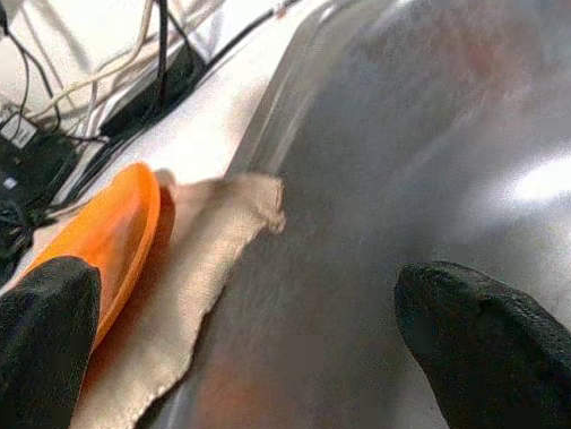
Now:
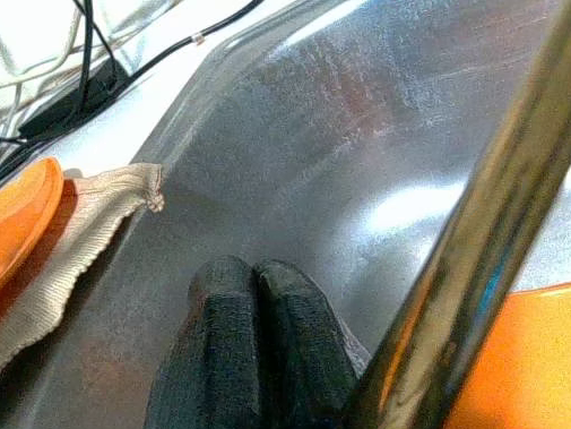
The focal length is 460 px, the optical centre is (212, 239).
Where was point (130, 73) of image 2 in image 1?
[207, 57]
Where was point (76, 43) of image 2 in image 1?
[149, 33]
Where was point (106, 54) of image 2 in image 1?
[180, 40]
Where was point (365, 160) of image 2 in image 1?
[493, 130]
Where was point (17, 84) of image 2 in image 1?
[93, 82]
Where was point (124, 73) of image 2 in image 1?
[201, 58]
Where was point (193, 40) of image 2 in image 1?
[274, 13]
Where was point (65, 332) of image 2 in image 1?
[192, 373]
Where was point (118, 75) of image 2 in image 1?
[195, 61]
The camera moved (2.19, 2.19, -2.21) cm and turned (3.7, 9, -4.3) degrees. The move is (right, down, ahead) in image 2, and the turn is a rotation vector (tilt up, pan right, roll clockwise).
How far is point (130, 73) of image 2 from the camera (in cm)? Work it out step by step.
In image 1: (207, 57)
Lens distortion: small
Corrected for the turn = (207, 57) rotated by (-3.7, -9, 4.3) degrees = (148, 86)
Disparity in x = 148 - 130 = 18 px
Pixels from centre = 148 - 212 = -64 px
Depth = (focal length * move right - pixels from centre * move ahead) / disparity = (460 * 2.19 - (-64) * (-2.21)) / 18 = (1007.4 - 141.44) / 18 = 865.96 / 18 = 48.1 cm
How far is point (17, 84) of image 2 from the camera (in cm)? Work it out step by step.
In image 1: (93, 82)
Lens distortion: small
Corrected for the turn = (93, 82) rotated by (-3.7, -9, 4.3) degrees = (27, 96)
Disparity in y = 96 - 84 = 12 px
Pixels from centre = 96 - 239 = -143 px
Depth = (focal length * move down - pixels from centre * move ahead) / disparity = (460 * 2.19 - (-143) * (-2.21)) / 12 = (1007.4 - 316.03) / 12 = 691.37 / 12 = 57.6 cm
